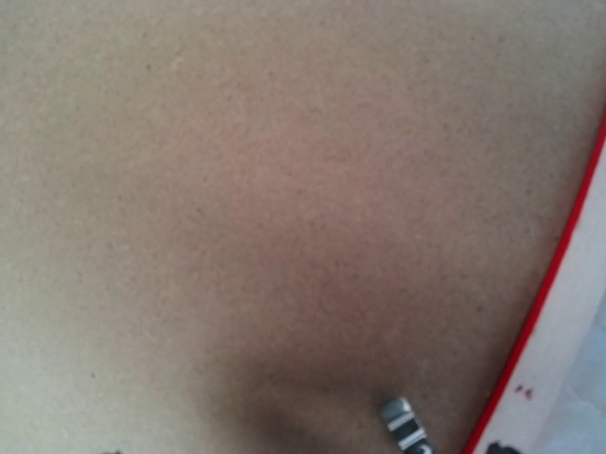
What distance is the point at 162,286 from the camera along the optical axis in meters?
0.13

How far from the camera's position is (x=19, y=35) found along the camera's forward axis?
0.14m

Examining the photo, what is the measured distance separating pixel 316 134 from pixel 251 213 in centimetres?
2.8

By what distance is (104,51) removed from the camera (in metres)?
0.14

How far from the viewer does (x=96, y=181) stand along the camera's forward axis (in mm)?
132

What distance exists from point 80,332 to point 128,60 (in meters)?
0.08

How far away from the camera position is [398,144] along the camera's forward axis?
13.0 cm

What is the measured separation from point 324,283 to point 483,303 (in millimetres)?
44

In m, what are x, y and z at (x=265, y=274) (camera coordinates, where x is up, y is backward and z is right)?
(-0.013, -0.128, -0.009)

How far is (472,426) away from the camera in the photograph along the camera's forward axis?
0.12 m

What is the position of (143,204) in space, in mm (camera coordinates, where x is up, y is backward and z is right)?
(6, -131, -43)

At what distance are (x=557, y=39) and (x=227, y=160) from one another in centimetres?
10.5

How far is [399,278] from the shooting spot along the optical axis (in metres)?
0.13

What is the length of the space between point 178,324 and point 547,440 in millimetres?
116

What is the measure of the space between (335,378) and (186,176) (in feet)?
0.23

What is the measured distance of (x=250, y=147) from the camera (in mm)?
131

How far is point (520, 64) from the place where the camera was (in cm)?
13.0

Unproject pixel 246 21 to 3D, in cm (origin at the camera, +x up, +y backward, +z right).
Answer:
(6.0, -13.5, -1.5)
